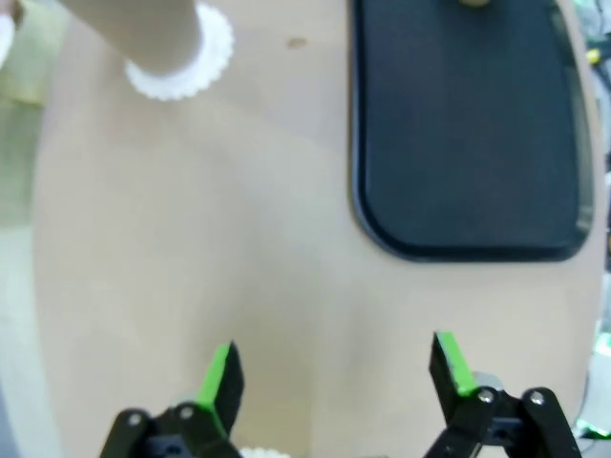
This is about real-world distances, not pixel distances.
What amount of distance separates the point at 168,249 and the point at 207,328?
0.231 ft

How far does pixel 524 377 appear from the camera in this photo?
284mm

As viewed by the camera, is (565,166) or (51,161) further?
(565,166)

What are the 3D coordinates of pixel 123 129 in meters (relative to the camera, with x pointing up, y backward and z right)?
(0.089, -0.260, -0.153)

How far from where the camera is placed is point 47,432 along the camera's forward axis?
0.258 meters

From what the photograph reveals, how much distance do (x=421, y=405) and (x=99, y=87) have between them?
1.337 feet

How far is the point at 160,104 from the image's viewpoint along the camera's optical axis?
0.858 feet

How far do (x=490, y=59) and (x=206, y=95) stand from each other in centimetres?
26.5

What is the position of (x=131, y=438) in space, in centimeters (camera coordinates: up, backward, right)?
(-5.4, -7.4, -4.6)

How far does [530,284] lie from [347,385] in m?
0.195

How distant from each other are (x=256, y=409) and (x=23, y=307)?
0.246 metres

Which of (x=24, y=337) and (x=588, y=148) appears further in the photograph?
(x=588, y=148)

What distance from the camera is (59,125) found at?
0.256 meters

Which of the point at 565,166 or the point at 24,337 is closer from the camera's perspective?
the point at 24,337

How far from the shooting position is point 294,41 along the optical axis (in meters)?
0.267

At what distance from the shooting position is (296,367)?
10.66 inches

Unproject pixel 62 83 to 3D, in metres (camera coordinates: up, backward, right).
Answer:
(0.145, -0.255, -0.231)

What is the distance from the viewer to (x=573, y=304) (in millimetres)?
286

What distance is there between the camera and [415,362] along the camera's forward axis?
0.907ft

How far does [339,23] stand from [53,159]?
0.935ft

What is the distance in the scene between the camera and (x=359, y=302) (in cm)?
27.3
